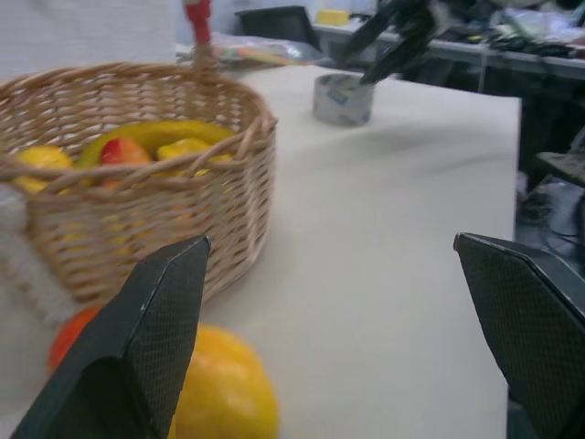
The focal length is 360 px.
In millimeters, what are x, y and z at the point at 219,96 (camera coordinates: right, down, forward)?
(-63, -108, 312)

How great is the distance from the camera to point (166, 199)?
16.7 cm

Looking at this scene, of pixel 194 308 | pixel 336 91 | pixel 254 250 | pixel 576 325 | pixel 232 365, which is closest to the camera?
pixel 576 325

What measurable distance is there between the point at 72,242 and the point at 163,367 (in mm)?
134

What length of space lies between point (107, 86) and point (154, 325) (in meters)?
0.28

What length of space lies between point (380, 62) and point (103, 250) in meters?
0.37

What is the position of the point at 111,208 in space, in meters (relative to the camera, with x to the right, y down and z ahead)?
(-0.082, -0.006, 0.162)

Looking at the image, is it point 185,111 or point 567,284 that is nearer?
point 567,284

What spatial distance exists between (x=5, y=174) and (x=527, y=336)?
0.20 m

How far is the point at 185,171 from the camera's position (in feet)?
0.53

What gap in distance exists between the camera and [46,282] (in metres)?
0.19

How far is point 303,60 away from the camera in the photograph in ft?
2.48

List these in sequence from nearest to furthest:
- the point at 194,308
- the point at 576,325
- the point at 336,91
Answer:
the point at 576,325, the point at 194,308, the point at 336,91

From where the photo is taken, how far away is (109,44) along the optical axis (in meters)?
0.45

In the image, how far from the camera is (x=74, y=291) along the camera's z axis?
193 millimetres

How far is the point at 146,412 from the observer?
0.198 ft

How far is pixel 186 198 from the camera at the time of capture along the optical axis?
0.17 metres

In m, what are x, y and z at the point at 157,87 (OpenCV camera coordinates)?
(-0.116, -0.115, 0.307)

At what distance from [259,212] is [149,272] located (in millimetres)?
148

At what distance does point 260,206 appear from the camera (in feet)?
0.72

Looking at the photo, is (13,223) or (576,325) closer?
(576,325)

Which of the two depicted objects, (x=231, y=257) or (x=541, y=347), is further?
(x=231, y=257)

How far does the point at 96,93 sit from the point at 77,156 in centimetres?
5.2
